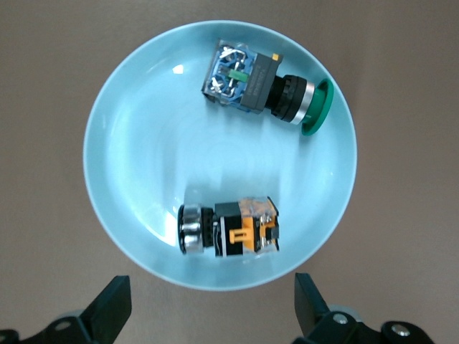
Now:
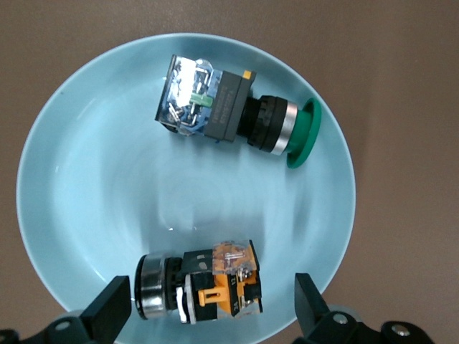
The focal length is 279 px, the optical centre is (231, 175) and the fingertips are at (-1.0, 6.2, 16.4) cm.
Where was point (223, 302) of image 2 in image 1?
[248, 240]
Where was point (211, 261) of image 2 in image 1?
[238, 209]
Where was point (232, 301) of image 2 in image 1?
[255, 240]
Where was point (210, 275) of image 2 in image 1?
[239, 218]
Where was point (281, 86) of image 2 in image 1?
[300, 67]
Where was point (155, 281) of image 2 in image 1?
[194, 224]
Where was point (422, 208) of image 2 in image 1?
[409, 176]
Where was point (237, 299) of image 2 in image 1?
[259, 239]
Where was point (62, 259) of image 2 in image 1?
[114, 206]
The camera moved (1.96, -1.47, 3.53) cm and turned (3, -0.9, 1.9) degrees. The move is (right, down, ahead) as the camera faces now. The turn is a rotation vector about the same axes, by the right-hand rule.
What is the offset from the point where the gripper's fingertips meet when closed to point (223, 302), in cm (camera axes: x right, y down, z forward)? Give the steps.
Match in image 1: (248, 240)
Lens distortion: small
With the camera's turn undone = (248, 240) rotated by (-3, 0.9, -1.9) degrees = (255, 255)
Disparity in y = 255 - 302 = -47 px
Pixels from centre = 255 - 175 = 80 px
Depth = (focal length * move down - pixels from centre * move ahead) / disparity = (279 * (-1.47) - 80 * 3.53) / (-47) = (-410.13 - 282.4) / (-47) = -692.53 / (-47) = 14.7 cm
Right of the camera = (x - centre x) * depth / focal length = (223 - 231) * 14.7 / 279 = -0.4 cm
Down from the camera = (y - centre y) * depth / focal length = (302 - 175) * 14.7 / 279 = 6.7 cm
Offset = (right, down, depth) - fingertips = (-0.4, 6.7, 14.7) - (-1.0, 6.2, 16.4) = (0.6, 0.5, -1.7) cm
Between the fingers? yes
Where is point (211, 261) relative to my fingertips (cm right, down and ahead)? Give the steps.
Match in image 1: (238, 209)
Lens distortion: small
With the camera's turn undone = (238, 209) rotated by (-3, 0.9, -1.9) degrees = (244, 224)
Disparity in y = 224 - 261 = -37 px
Pixels from centre = 224 - 175 = 49 px
Depth = (focal length * move down - pixels from centre * move ahead) / disparity = (279 * (-1.47) - 49 * 3.53) / (-37) = (-410.13 - 172.97) / (-37) = -583.1 / (-37) = 15.8 cm
Right of the camera = (x - centre x) * depth / focal length = (211 - 231) * 15.8 / 279 = -1.1 cm
Down from the camera = (y - centre y) * depth / focal length = (261 - 175) * 15.8 / 279 = 4.9 cm
Offset = (right, down, depth) - fingertips = (-1.1, 4.9, 15.8) - (-1.0, 6.2, 16.4) = (-0.1, -1.3, -0.6) cm
Between the fingers? maybe
